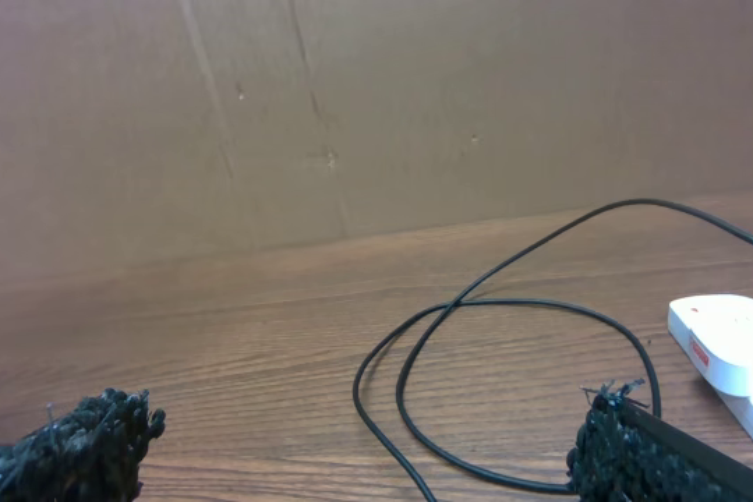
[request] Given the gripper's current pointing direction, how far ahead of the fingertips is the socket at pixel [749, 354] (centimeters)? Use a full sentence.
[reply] Counting only the direction the gripper points, the socket at pixel [749, 354] is ahead of the jaw tips by 13.7 cm.
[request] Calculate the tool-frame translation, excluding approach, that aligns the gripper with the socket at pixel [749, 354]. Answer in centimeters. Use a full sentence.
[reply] The in-plane displacement from the gripper axis to the socket at pixel [749, 354] amounts to 21.6 cm to the right and 9.0 cm down.
